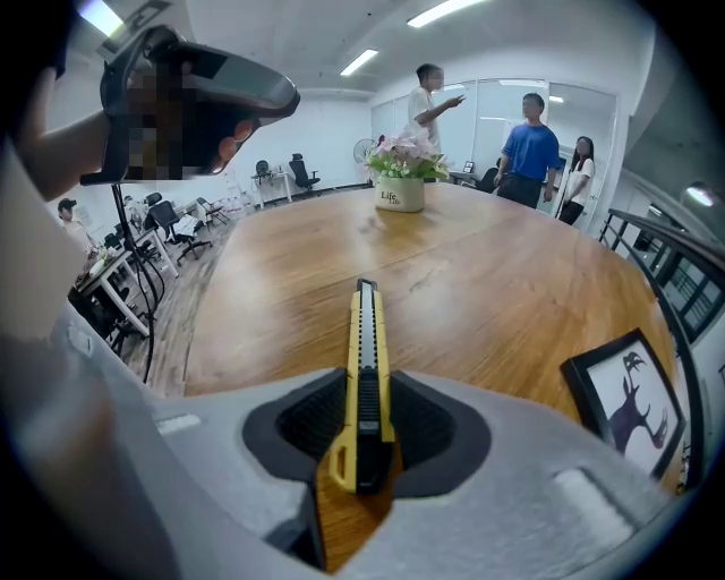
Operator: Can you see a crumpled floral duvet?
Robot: No
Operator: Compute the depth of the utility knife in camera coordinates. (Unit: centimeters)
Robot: 10.8 cm
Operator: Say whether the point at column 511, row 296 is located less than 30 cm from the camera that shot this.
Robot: Yes
